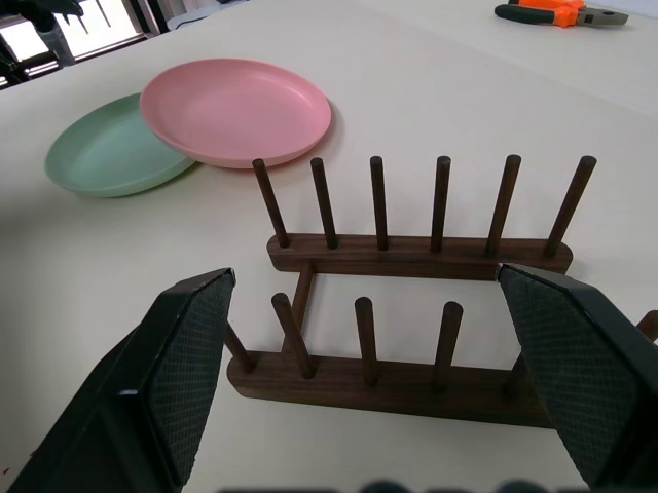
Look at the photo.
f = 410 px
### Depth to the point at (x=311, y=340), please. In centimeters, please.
24.7 centimeters

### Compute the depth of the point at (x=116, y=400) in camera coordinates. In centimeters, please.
5.9 centimeters

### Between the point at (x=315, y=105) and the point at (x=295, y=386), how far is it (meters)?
0.310 meters

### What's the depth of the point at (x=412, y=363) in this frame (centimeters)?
23.2 centimeters

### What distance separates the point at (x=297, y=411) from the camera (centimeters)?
21.9 centimeters

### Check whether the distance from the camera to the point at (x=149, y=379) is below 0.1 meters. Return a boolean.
true

